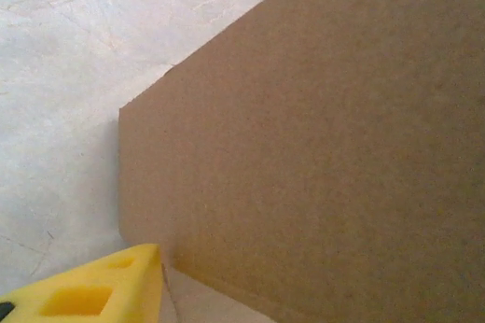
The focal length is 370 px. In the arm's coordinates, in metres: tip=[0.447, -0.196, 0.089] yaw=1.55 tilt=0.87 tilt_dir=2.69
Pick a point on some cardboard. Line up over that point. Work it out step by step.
Cardboard: at (341, 133)
Spot straight below the gripper: (145, 255)
Gap right in the picture: about -0.008 m (measured in the arm's xy plane; from this camera angle, the point appears right of the landing spot)
Gap up in the picture: about 0.019 m
Picture right, in the arm's axes = (cos(yaw), sin(yaw)) = (cos(1.55), sin(1.55)) = (0.021, 1.000)
Picture up, in the arm's axes = (-sin(yaw), cos(yaw)) = (-1.000, 0.021)
Move = gap right * picture right + gap up * picture up = -0.008 * (0.021, 1.000) + 0.019 * (-1.000, 0.021) = (-0.019, -0.008) m
Target = tip + move = (0.447, -0.196) + (-0.019, -0.008) = (0.428, -0.204) m
Distance to move = sqrt((-0.019)^2 + (-0.008)^2) = 0.021 m
Already lined up (within 0.02 m)? 0.021 >= 0.02, so no
